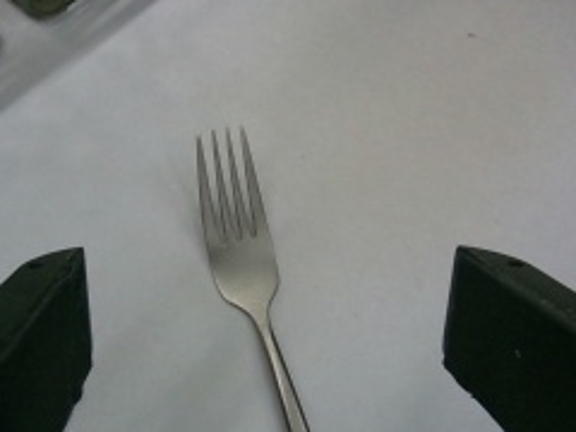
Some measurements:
The direct distance between the spot at (358, 174) and the fork at (248, 267) works out to 6.2 cm.
The distance between the camera and the fork at (248, 267) comes out to 18.7 cm.
Along the camera's viewing axis, the spot at (231, 217) is 19.4 cm out.
Of the spot at (507, 37) and the spot at (260, 164), the one sitting further away is the spot at (507, 37).
Along the camera's viewing axis, the spot at (442, 159) is 22.6 cm out.
The distance from the camera to the spot at (159, 330) is 17.2 cm.
Along the camera's viewing axis, the spot at (342, 303) is 19.0 cm out.
Along the camera's viewing axis, the spot at (358, 174) is 21.4 cm out.
